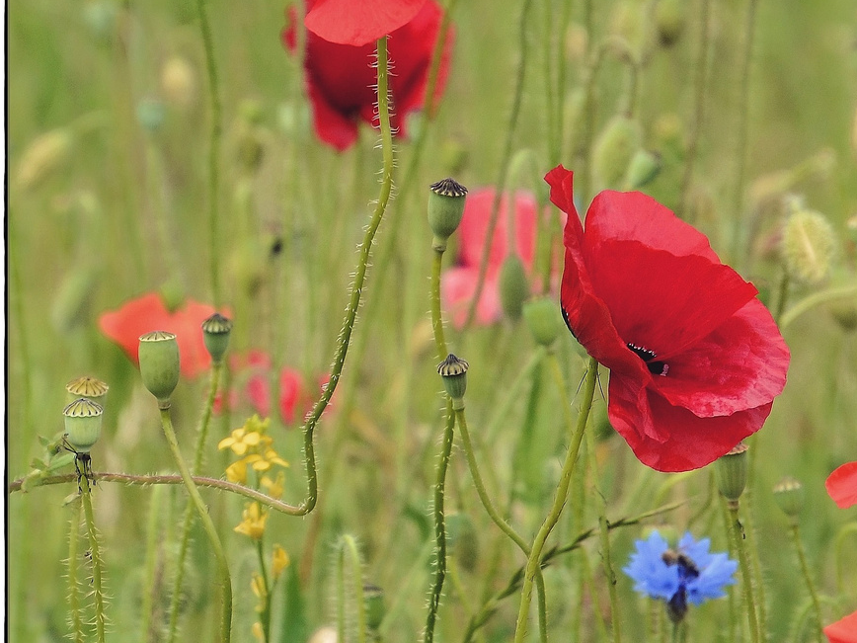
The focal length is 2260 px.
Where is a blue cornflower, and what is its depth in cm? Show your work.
Pixel: (678, 572)
Endpoints: (624, 566), (734, 579)
Size in the image = sqrt((734 - 624)**2 + (579 - 566)**2) = 111 px
True size ~ 2.9 cm
Distance = focal length * true size / size in the image = 2260 * 2.9 / 111 = 59.0 cm
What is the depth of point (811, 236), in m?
0.644
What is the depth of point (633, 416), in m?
0.487
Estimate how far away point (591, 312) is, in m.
0.481
